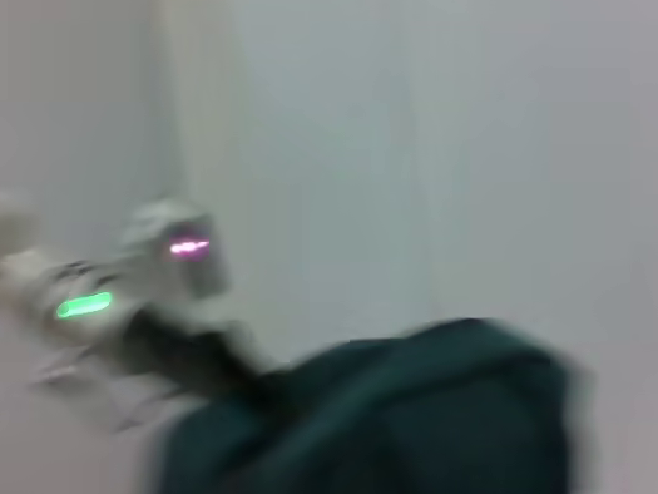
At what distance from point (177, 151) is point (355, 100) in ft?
1.869

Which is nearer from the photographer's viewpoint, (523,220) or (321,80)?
(523,220)

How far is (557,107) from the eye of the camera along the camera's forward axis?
0.641 m

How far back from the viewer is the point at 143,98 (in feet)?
4.949

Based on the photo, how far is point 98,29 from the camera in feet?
4.835

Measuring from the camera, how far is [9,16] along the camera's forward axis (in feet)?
4.611

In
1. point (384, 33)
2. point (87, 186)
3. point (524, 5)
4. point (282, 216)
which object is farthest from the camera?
point (87, 186)

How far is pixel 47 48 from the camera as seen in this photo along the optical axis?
1435 millimetres

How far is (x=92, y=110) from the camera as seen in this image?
57.86 inches

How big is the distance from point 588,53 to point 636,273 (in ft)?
0.587

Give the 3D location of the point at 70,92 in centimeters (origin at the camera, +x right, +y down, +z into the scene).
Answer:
(-49.4, -29.6, 145.3)

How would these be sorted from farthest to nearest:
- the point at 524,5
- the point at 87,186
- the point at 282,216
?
the point at 87,186
the point at 282,216
the point at 524,5

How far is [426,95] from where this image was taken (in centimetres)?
76.5

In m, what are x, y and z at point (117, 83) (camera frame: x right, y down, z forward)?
(-0.415, -0.321, 1.487)

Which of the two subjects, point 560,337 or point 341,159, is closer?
point 560,337

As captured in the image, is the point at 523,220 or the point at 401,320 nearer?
the point at 523,220

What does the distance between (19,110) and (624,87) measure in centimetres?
116.0

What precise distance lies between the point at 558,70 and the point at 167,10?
0.827 meters

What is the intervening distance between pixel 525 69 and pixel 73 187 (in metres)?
1.037

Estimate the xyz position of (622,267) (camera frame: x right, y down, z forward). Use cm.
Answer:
(23.4, 1.6, 61.4)

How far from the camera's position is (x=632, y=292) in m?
0.610

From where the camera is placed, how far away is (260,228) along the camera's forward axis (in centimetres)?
110.7

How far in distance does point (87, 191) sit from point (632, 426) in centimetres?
113.5
